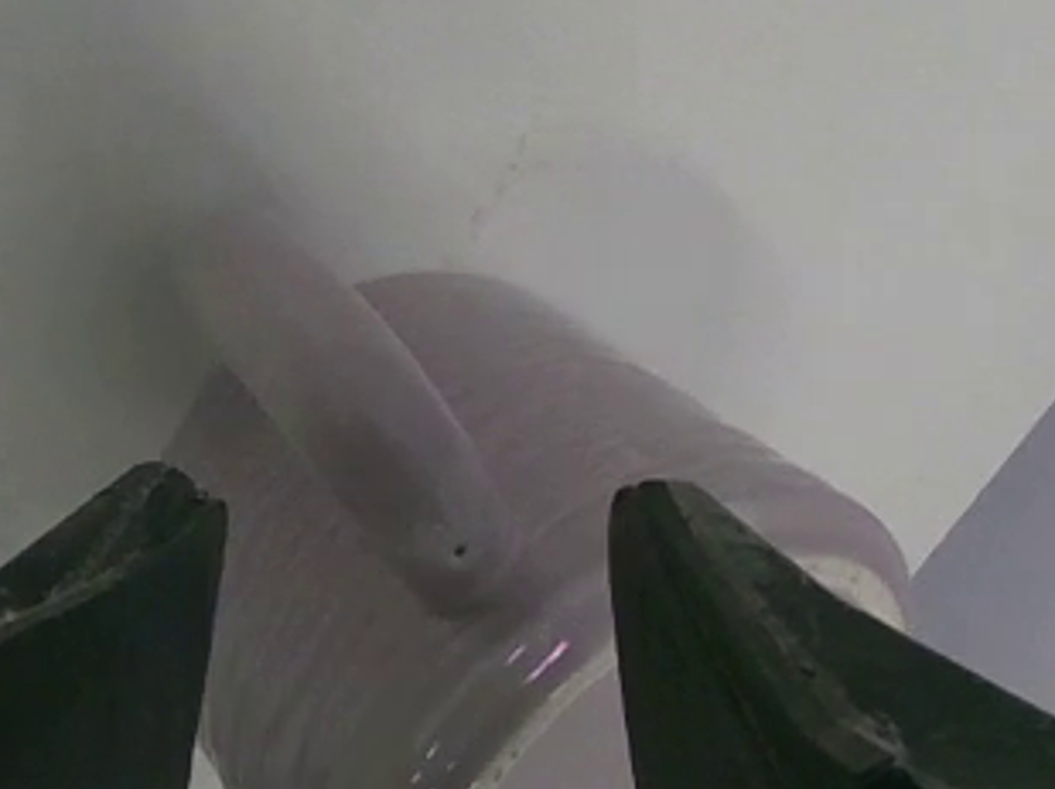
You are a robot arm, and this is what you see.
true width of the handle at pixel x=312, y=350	2.0 cm
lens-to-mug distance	19.0 cm
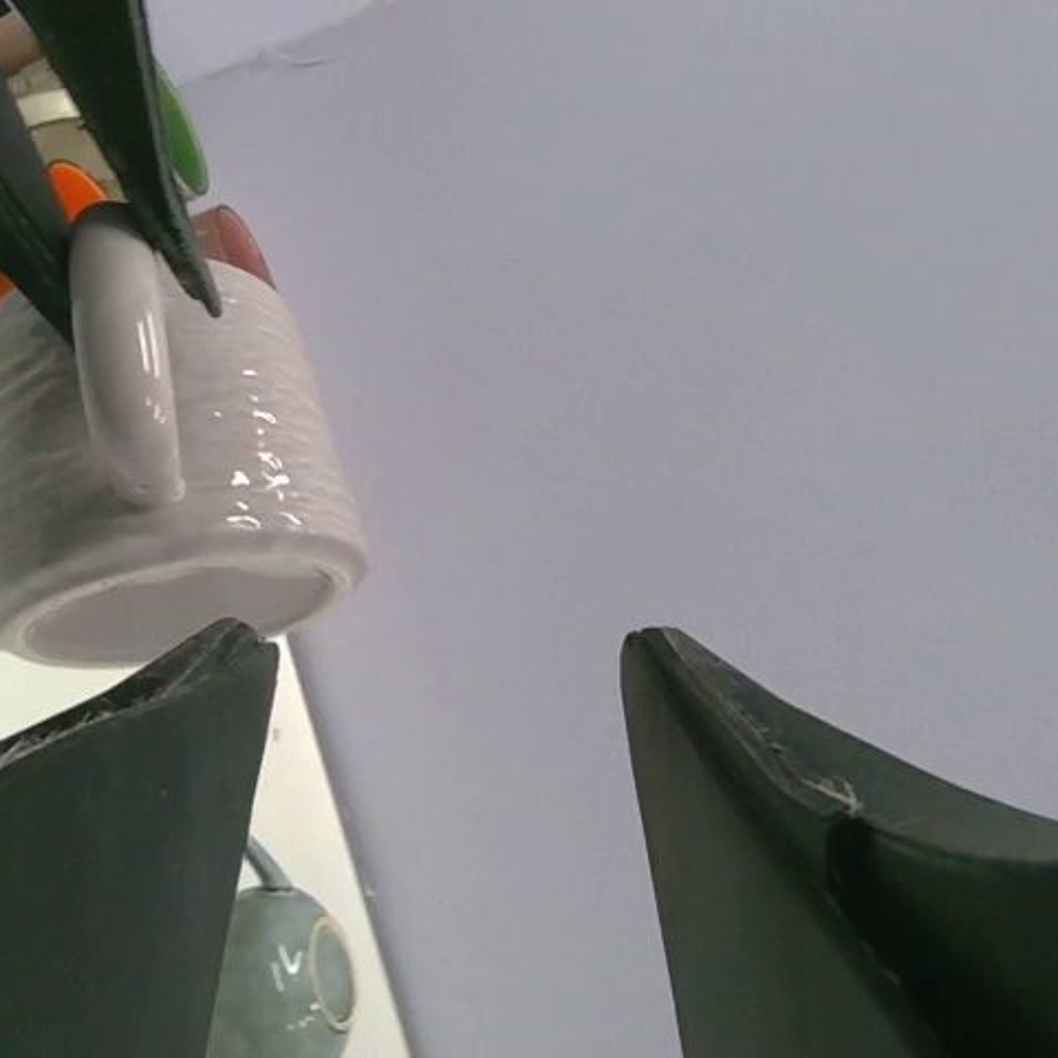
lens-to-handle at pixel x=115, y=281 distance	18.5 cm
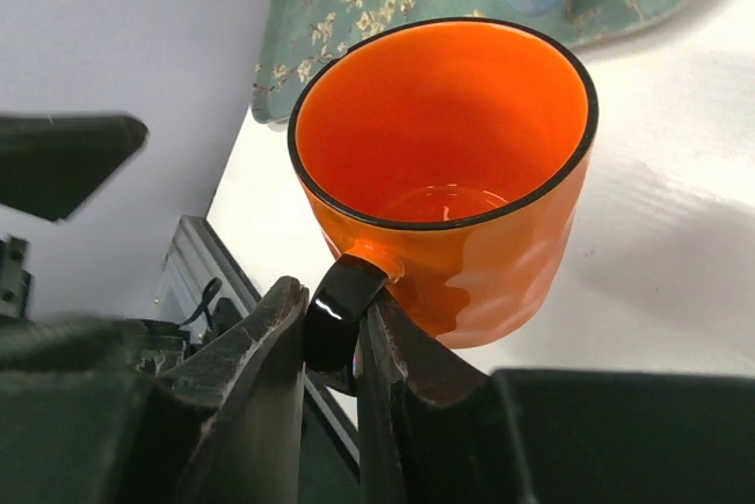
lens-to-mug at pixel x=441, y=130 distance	19.3 cm
